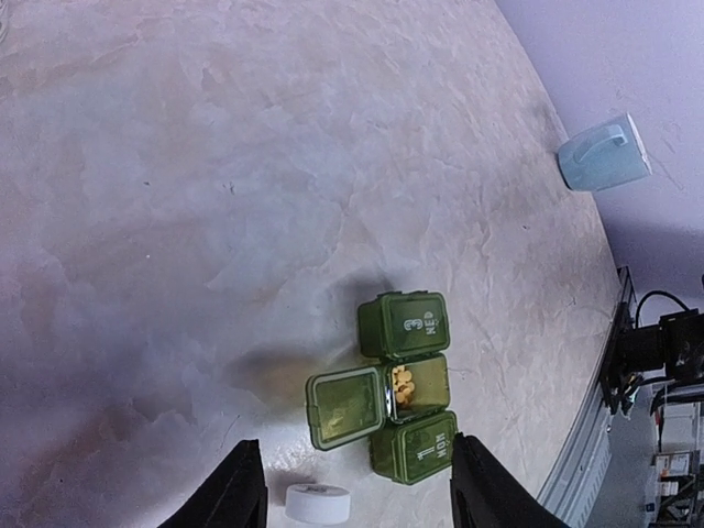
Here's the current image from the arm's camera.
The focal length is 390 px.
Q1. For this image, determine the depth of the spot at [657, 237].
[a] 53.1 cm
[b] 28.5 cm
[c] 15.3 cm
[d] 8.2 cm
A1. [a]

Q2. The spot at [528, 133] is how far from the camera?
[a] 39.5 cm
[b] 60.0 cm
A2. [a]

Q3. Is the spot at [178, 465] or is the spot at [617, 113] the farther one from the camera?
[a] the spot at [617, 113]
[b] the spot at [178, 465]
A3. [a]

